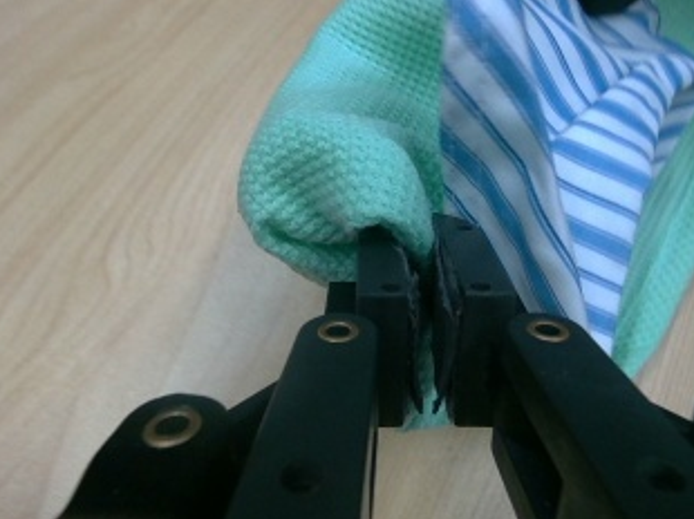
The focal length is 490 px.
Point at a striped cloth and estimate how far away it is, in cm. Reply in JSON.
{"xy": [574, 92], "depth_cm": 11.7}
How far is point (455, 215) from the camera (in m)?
0.12
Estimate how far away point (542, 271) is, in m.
0.11
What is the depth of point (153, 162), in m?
0.19
